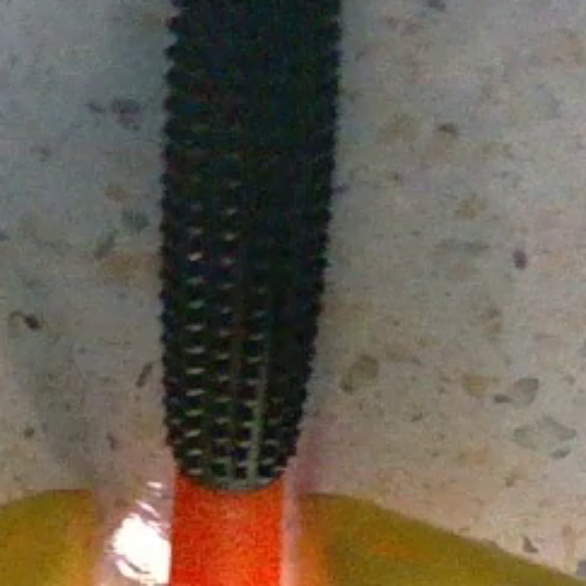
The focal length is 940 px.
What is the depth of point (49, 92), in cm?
7.9
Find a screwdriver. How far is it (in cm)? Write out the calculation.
Position in the image: (259, 8)
Endpoints: (161, 197), (328, 204)
Size in the image = √((328 − 161)² + (204 − 197)²) = 167 px
Actual size ≈ 1.3 cm
Depth = focal length × actual size ÷ size in the image = 940 × 1.3 ÷ 167 = 7.3 cm
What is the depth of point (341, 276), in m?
0.08
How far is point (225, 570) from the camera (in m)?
0.08
